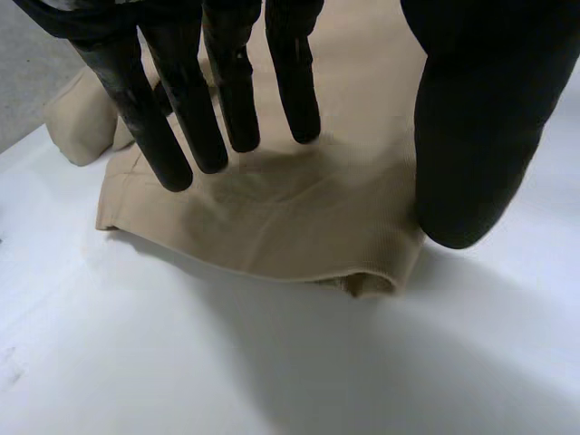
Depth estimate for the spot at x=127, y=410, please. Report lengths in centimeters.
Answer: 15.2
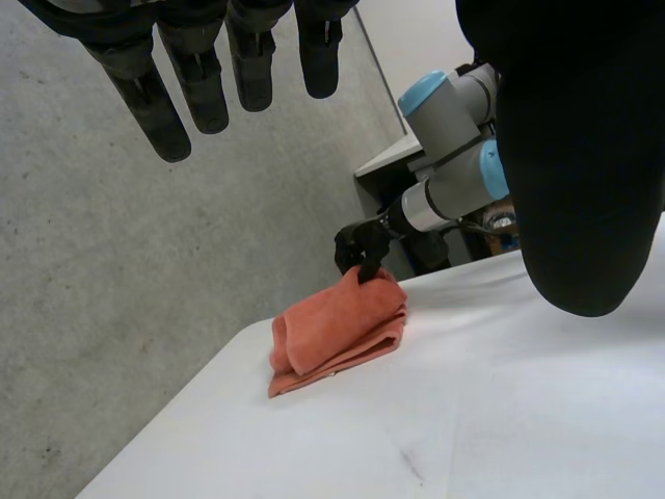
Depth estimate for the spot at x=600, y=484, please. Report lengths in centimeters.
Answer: 27.0
